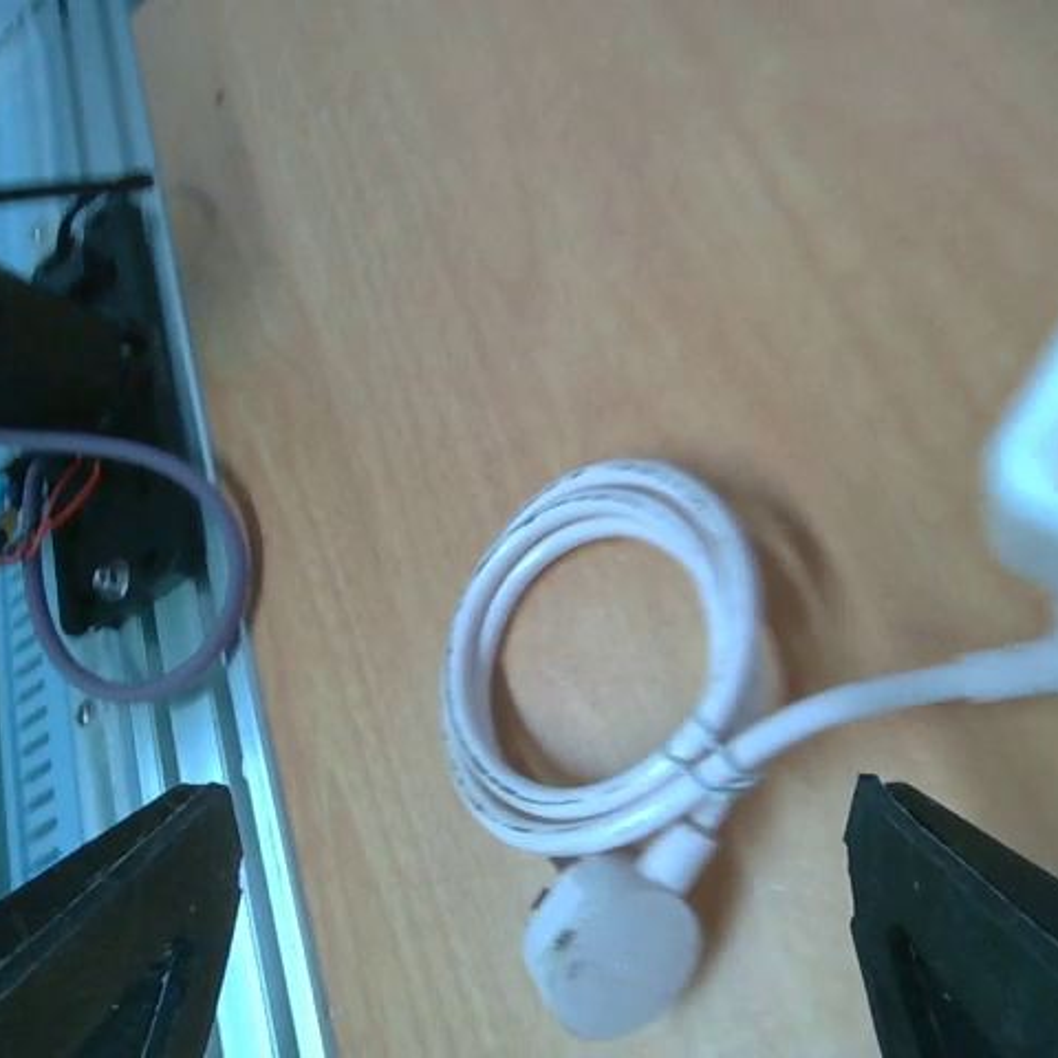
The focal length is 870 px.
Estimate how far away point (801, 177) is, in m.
0.236
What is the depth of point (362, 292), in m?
0.313
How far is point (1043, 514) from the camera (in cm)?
10.6
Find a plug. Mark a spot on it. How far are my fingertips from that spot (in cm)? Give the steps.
Where the fingertips would meet: pixel (541, 830), depth ≈ 9.5 cm
Plug: pixel (613, 942), depth ≈ 17.9 cm
Ahead = object depth − fingertip depth = 17.9 − 9.5 = 8.4 cm
Right of the fingertips ≈ 1.6 cm
Down from the fingertips ≈ 5.3 cm
Straight-line distance = √(ahead² + right² + down²) = √(8.4² + 1.6² + 5.3²) = 10.1 cm
